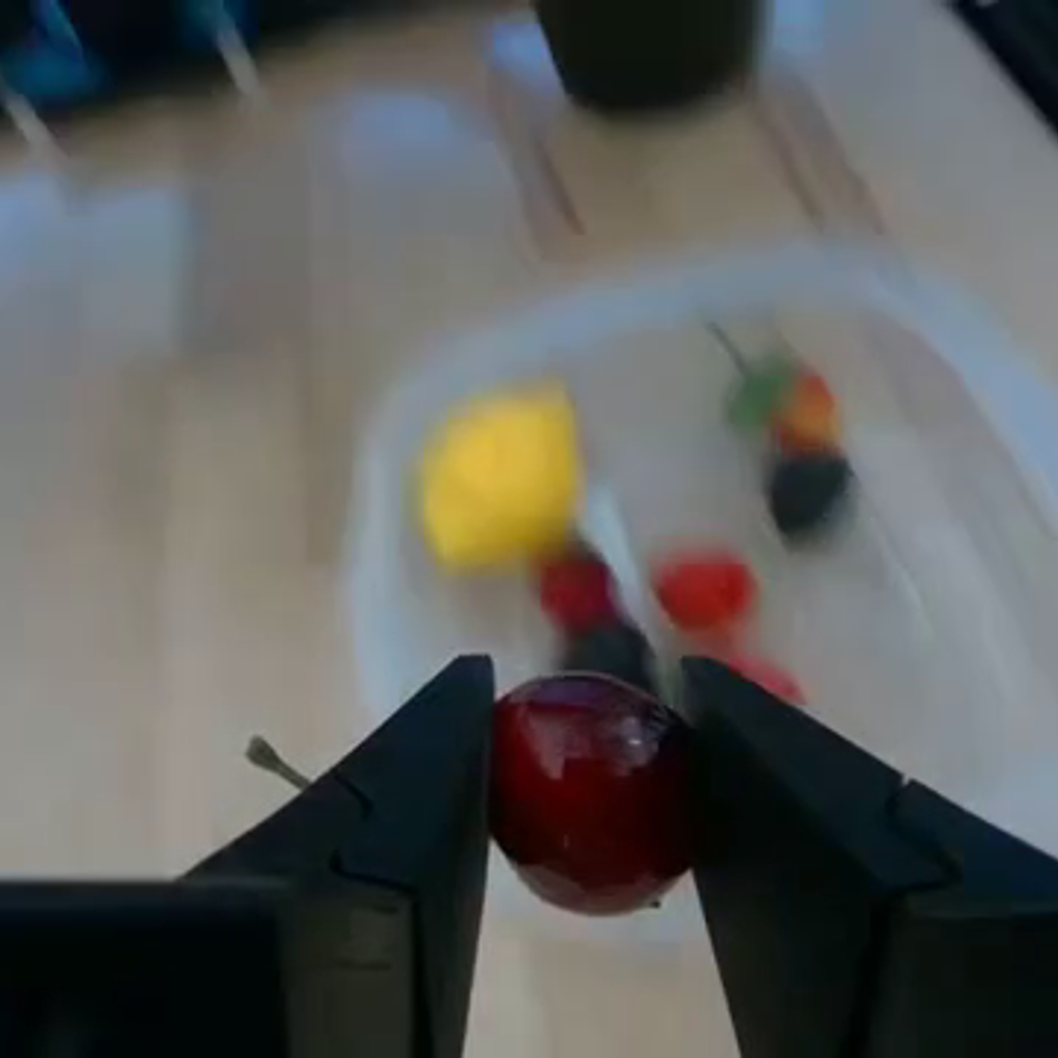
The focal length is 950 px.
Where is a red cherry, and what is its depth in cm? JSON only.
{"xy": [589, 812], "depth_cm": 9.0}
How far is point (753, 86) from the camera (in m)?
0.381
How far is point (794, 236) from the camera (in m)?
0.334
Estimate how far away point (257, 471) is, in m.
0.326
